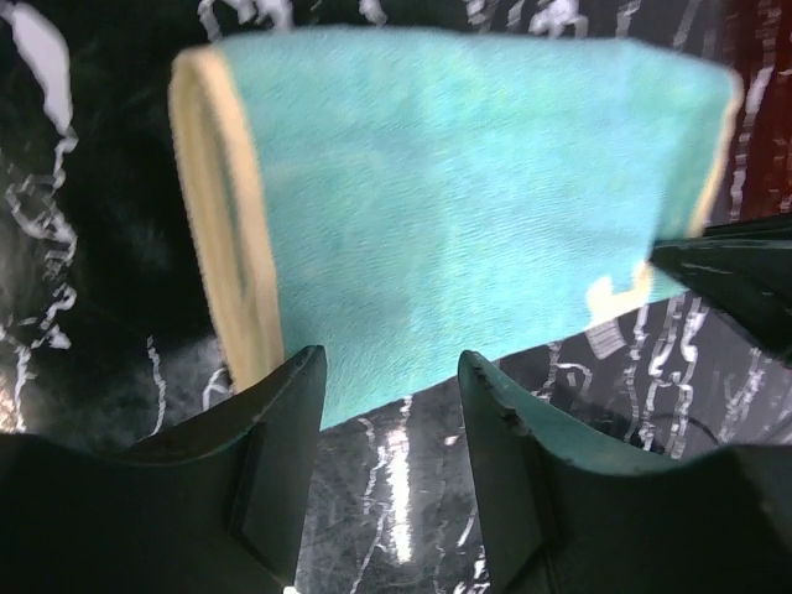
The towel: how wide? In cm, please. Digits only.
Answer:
12.7
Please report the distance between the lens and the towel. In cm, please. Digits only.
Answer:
16.0
